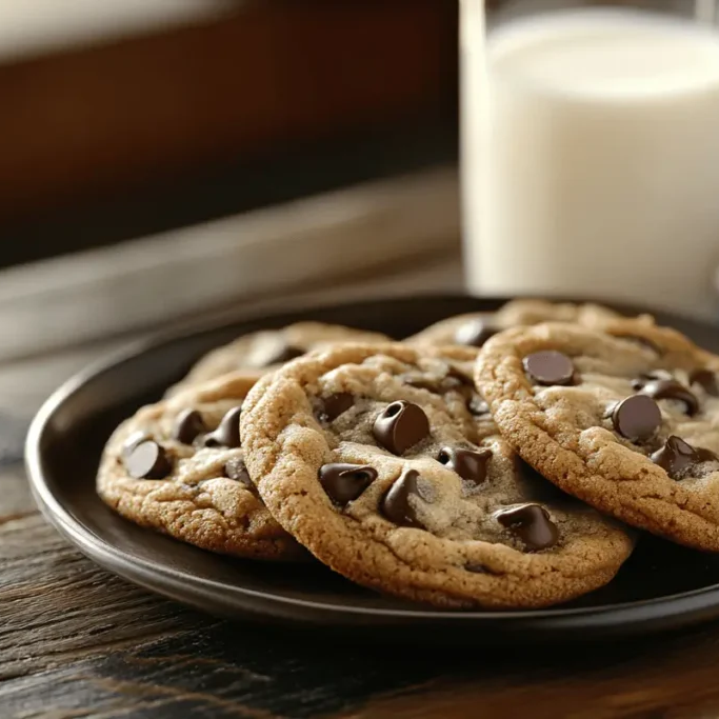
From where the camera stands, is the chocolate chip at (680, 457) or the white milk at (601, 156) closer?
the chocolate chip

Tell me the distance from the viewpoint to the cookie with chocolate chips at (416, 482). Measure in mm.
389 millimetres

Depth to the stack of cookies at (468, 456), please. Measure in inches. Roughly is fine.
16 inches

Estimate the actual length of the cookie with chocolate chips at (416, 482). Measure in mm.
78 millimetres

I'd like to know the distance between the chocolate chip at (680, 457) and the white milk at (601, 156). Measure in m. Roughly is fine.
0.17 metres

